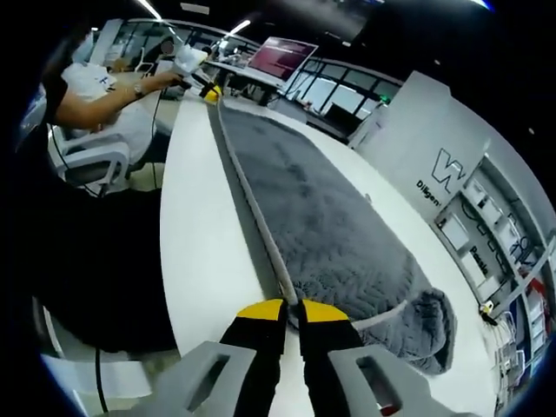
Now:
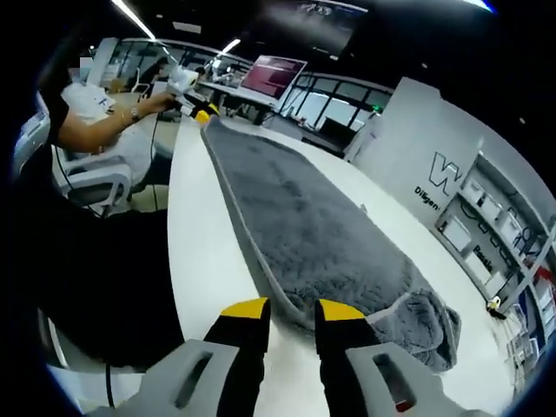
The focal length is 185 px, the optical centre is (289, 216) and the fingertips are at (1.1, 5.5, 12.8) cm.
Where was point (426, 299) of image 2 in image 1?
[437, 302]
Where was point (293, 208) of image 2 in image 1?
[298, 192]
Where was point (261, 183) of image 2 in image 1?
[265, 165]
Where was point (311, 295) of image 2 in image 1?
[315, 290]
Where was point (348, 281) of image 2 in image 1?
[353, 275]
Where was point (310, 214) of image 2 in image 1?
[316, 200]
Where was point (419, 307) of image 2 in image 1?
[427, 310]
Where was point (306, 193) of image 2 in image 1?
[311, 178]
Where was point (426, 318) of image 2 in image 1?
[433, 324]
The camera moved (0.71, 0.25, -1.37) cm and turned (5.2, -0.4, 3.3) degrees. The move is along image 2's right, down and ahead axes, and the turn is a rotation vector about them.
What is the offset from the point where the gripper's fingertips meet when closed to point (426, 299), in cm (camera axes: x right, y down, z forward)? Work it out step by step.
Same point in image 1: (437, 302)
Lens distortion: too large to triangulate
Depth ≈ 15.7 cm
Right of the camera ≈ 16.3 cm
Down from the camera ≈ 9.9 cm
Offset = (right, down, depth) - fingertips = (16.3, 9.9, 15.7) - (1.1, 5.5, 12.8) = (15.2, 4.4, 2.9) cm
If I closed now, would that point be between the fingertips? no
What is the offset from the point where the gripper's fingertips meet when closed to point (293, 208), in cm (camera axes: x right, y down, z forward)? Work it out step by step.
Same point in image 1: (298, 192)
Lens distortion: small
Without the rotation = (298, 192) rotated by (-5.2, 0.4, -3.3) degrees = (298, 208)
Parallax in x = 298 - 293 = 5 px, too small to triangulate
Depth ≈ 27.1 cm
Right of the camera = (x - centre x) · depth / focal length = (293 - 289) · 27.1 / 185 = 0.6 cm
Down from the camera = (y - centre y) · depth / focal length = (208 - 216) · 27.1 / 185 = -1.2 cm
Offset = (right, down, depth) - fingertips = (0.6, -1.2, 27.1) - (1.1, 5.5, 12.8) = (-0.5, -6.7, 14.3) cm
If I closed now, would that point be between the fingertips? no
